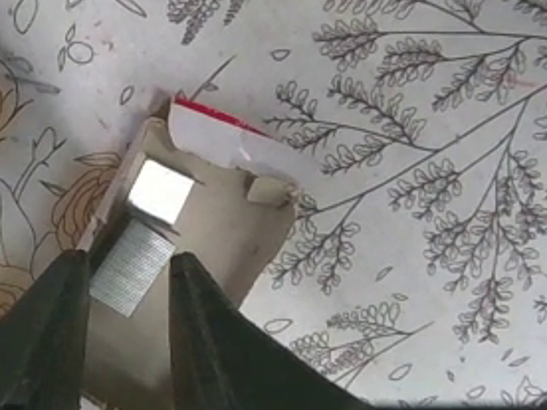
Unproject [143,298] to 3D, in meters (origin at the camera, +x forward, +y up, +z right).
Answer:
(0.169, -0.020, -0.029)

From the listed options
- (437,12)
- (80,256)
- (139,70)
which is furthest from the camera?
(437,12)

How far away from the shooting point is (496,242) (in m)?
0.206

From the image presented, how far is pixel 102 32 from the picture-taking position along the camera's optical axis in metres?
0.158

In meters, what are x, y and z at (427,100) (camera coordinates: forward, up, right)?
(0.190, 0.025, 0.035)

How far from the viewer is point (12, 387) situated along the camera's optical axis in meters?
0.081

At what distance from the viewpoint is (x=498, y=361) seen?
0.703 feet

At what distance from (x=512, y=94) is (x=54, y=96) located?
4.36 inches

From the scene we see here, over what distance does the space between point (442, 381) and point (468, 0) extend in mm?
96

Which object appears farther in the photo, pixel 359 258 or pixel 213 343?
pixel 359 258

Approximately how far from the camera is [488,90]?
0.640ft

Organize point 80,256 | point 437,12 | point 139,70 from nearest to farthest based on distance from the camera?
point 80,256 < point 139,70 < point 437,12

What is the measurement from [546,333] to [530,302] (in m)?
0.011

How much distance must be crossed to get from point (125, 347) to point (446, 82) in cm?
9.7

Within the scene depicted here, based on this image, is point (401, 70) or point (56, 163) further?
point (401, 70)

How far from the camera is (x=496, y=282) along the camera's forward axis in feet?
0.684

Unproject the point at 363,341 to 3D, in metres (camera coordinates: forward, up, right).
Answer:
(0.198, -0.034, 0.021)

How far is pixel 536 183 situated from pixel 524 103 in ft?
0.068

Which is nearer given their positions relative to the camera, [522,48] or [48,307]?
[48,307]

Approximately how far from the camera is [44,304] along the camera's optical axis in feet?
0.360

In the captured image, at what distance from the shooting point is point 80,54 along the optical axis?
15.8 cm

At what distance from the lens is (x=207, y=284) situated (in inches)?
4.94

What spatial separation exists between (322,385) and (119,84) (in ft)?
0.312
